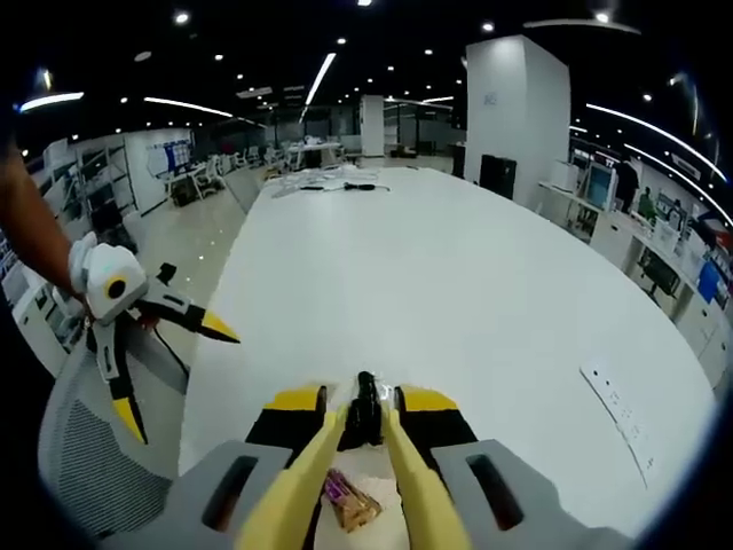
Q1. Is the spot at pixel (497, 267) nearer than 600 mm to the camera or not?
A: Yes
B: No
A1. A

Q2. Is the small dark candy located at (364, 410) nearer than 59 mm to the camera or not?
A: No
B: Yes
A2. A

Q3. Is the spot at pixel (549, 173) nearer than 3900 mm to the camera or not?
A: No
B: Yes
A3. B

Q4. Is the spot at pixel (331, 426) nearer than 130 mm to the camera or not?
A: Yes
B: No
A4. A

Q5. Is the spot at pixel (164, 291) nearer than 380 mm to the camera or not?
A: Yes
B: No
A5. A

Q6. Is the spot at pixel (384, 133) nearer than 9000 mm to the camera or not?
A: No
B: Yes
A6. B

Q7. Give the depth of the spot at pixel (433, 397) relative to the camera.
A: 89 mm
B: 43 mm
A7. A

